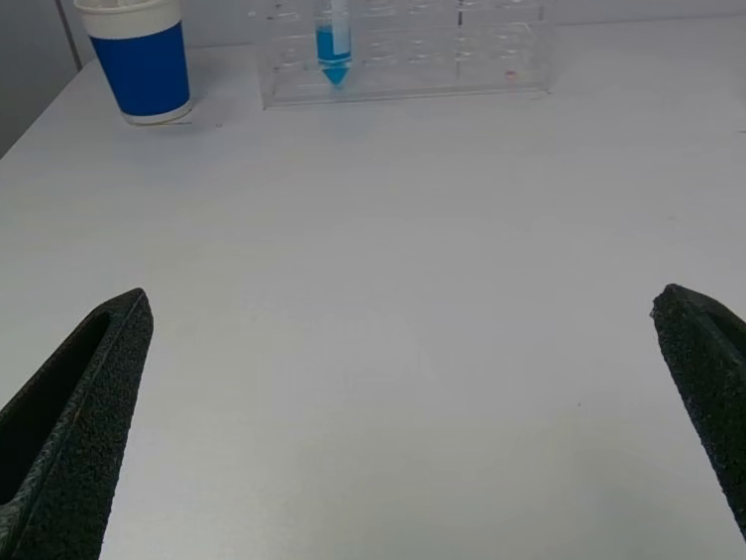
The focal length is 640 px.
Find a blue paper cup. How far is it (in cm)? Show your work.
Location: (135, 29)
Endpoints: (98, 57), (185, 48)
Size in pixels = √((185 − 98)² + (57 − 48)²) = 87 px
Real size ≈ 6.6 cm
Distance from the camera = focal length × real size ÷ size in pixels = 640 × 6.6 ÷ 87 = 48.6 cm
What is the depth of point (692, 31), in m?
0.617
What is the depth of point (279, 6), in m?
0.566
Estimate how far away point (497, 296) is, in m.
0.330
